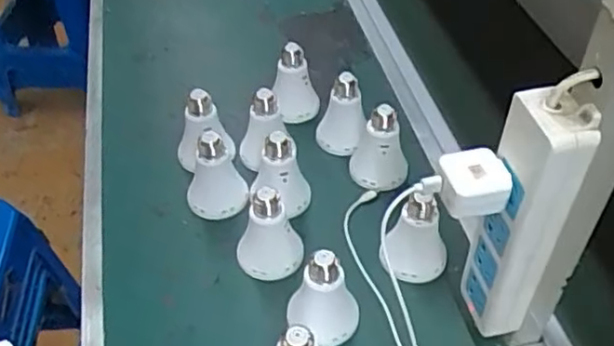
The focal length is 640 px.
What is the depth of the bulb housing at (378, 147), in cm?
69.3
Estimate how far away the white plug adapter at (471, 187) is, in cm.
43.9
